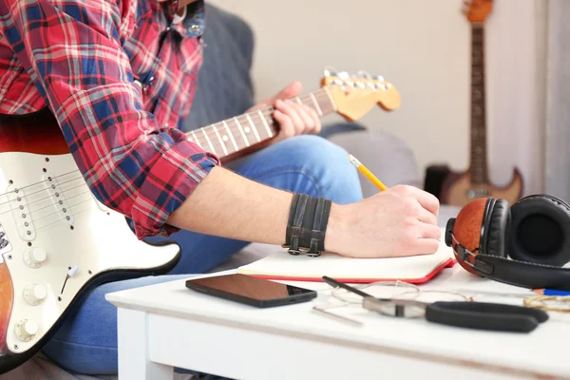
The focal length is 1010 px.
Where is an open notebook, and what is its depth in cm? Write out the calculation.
Location: (350, 267)
Edges: (237, 269), (452, 265)
Span in the image = sqrt((452 - 237)^2 + (269 - 265)^2) = 215 px
Real span ≈ 21.6 cm
Depth = focal length * real span / span in the image = 1010 * 21.6 / 215 = 101.5 cm
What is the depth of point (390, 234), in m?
1.074
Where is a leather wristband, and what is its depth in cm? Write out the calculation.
Location: (307, 225)
Edges: (302, 252), (312, 198)
Span in the image = sqrt((312 - 302)^2 + (252 - 198)^2) = 55 px
Real span ≈ 6.0 cm
Depth = focal length * real span / span in the image = 1010 * 6.0 / 55 = 110.2 cm
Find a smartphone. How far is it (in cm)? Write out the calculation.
Location: (251, 290)
Edges: (186, 282), (314, 297)
Span in the image = sqrt((314 - 186)^2 + (297 - 282)^2) = 129 px
Real span ≈ 11.5 cm
Depth = focal length * real span / span in the image = 1010 * 11.5 / 129 = 90.0 cm
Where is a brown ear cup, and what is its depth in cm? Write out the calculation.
Location: (467, 230)
Edges: (460, 264), (476, 199)
Span in the image = sqrt((476 - 460)^2 + (264 - 199)^2) = 67 px
Real span ≈ 6.5 cm
Depth = focal length * real span / span in the image = 1010 * 6.5 / 67 = 98.0 cm
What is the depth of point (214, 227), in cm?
110.8
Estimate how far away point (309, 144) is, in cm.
151.8
